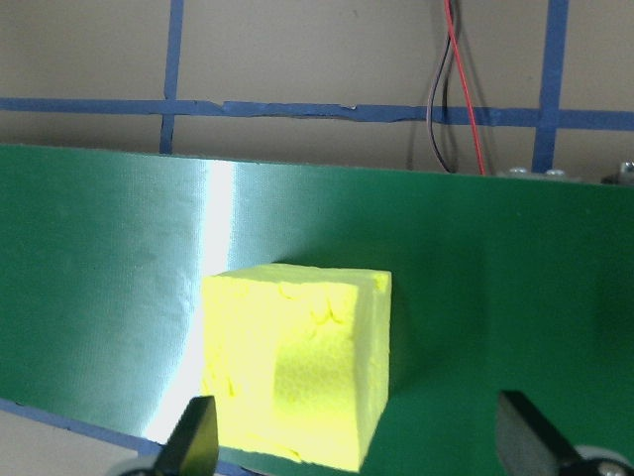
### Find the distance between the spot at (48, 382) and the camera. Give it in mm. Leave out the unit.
259

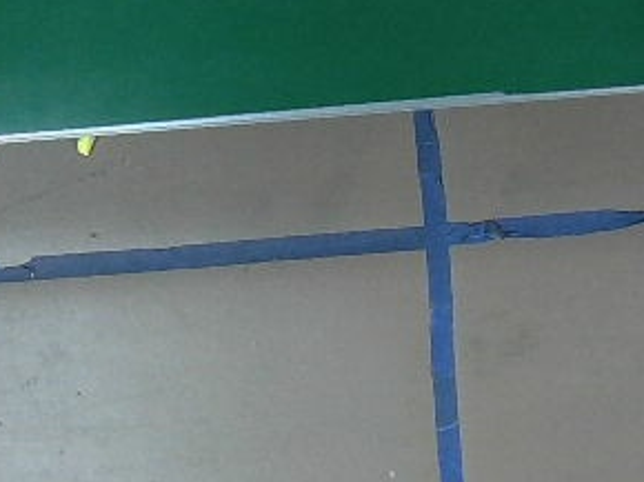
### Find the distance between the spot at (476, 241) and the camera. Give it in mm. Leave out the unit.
445

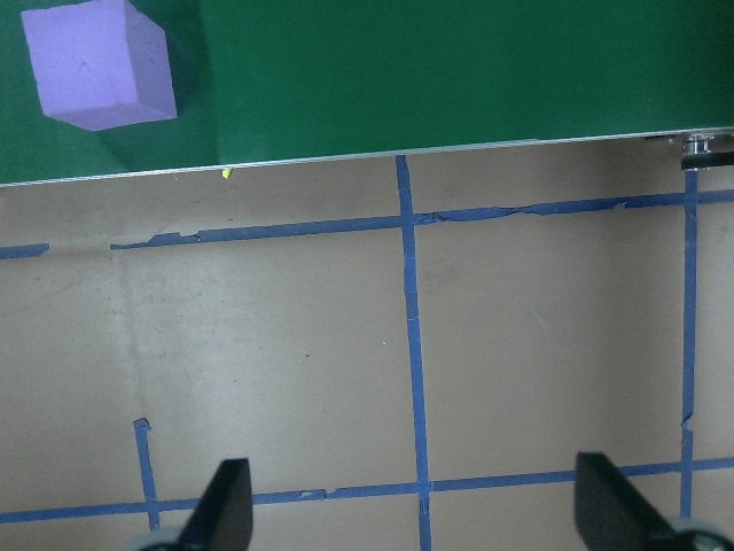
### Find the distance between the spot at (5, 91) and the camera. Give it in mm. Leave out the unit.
355

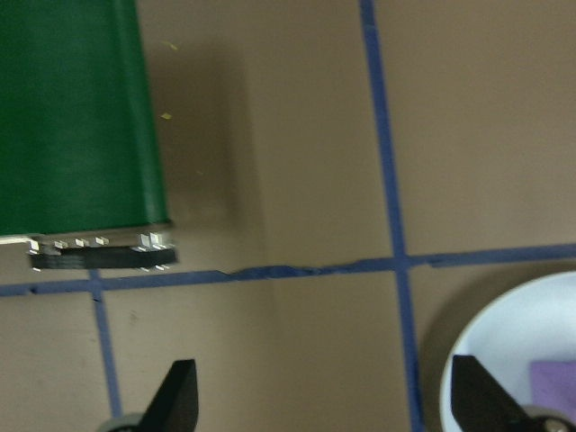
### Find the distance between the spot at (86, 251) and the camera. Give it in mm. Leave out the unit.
268

